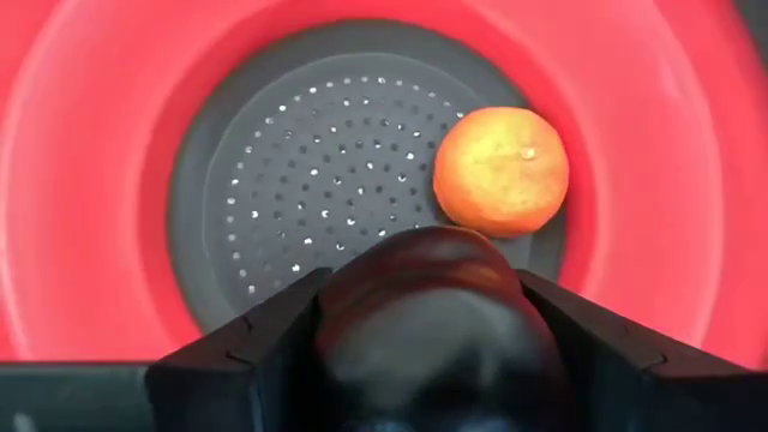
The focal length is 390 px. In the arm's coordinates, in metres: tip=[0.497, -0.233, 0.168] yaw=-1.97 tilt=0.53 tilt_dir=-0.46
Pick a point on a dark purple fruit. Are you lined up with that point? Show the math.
Dark purple fruit: pixel (419, 299)
Where the gripper would land: (423, 284)
Error right in the picture ≈ -0.006 m
Error up in the picture ≈ -0.003 m
Picture right, in the arm's axes = (cos(yaw), sin(yaw)) = (cos(-1.97), sin(-1.97)) = (-0.389, -0.921)
Picture up, in the arm's axes = (-sin(yaw), cos(yaw)) = (0.921, -0.389)
Move = error right × picture right + error up × picture up = -0.006 × (-0.389, -0.921) + (-0.003) × (0.921, -0.389) = (0.000, 0.007) m
Target = tip + move = (0.497, -0.233) + (0.000, 0.007) = (0.497, -0.226) m
Distance to move = √(0.000² + 0.007²) = 0.007 m
Lined up (within 0.02 m)? 0.007 < 0.02, so yes
